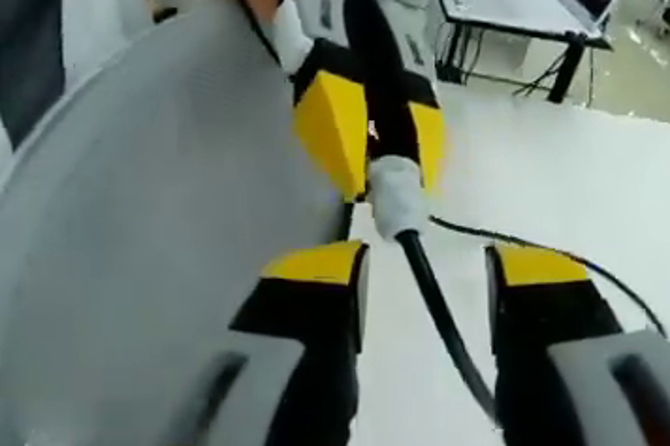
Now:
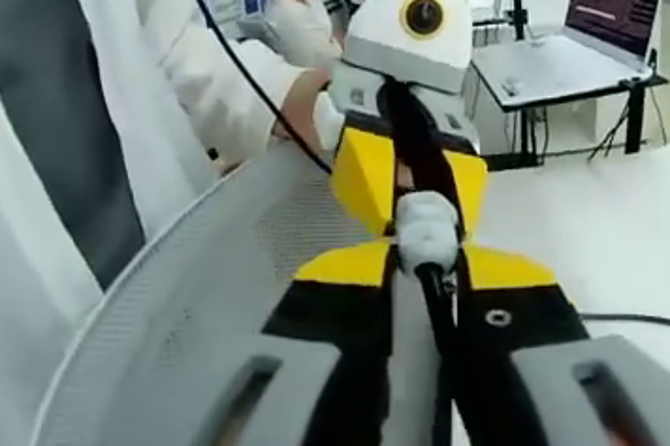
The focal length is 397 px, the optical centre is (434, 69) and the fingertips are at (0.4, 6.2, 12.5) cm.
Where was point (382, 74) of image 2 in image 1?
out of view
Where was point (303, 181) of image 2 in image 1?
[237, 47]
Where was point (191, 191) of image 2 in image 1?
[120, 33]
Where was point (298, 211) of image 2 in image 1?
[224, 78]
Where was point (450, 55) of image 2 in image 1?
out of view
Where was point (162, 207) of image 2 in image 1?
[88, 48]
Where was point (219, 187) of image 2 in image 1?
[149, 36]
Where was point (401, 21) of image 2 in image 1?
out of view
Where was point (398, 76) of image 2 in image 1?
out of view
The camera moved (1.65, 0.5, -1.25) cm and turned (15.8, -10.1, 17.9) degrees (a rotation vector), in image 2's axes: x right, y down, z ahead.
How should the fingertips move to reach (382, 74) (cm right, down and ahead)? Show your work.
Same point in image 1: out of view, so can't triangulate
Depth ≈ 24.0 cm
Right of the camera = (x − centre x) × depth ÷ focal length = (382 − 434) × 24.0 ÷ 397 = -3.1 cm
Down from the camera = (y − centre y) × depth ÷ focal length = (74 − 69) × 24.0 ÷ 397 = 0.3 cm
From the fingertips = (right, down, depth) − fingertips = (-3.1, 0.3, 24.0) − (0.4, 6.2, 12.5) = (-3.5, -5.9, 11.5) cm
Would the fingertips close on that exact spot? no
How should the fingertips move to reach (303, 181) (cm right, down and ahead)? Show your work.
Same point in image 1: (237, 47)
Lens distortion: too large to triangulate
Depth ≈ 29.1 cm
Right of the camera ≈ -10.2 cm
Down from the camera ≈ 8.8 cm
From the fingertips = (right, down, depth) − fingertips = (-10.2, 8.8, 29.1) − (0.4, 6.2, 12.5) = (-10.6, 2.6, 16.6) cm
Would the fingertips close on that exact spot? no
